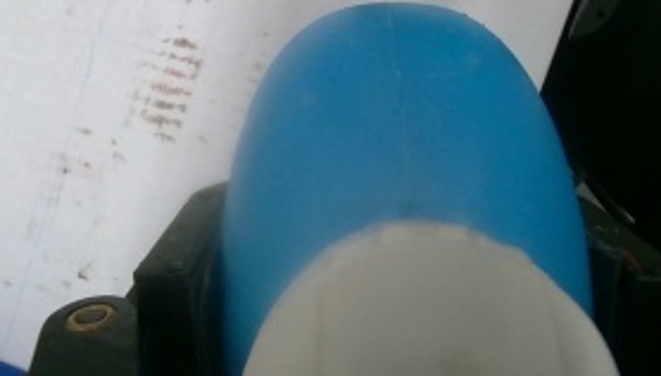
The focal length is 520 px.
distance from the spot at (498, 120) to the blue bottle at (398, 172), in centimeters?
Around 2 cm.
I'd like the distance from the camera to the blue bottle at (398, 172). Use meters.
It's 0.07 m away.
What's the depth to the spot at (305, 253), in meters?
The depth is 0.07 m.
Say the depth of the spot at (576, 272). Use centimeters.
Roughly 7 cm.
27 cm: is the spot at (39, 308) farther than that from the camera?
Yes.
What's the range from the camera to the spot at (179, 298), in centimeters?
About 7 cm from the camera.
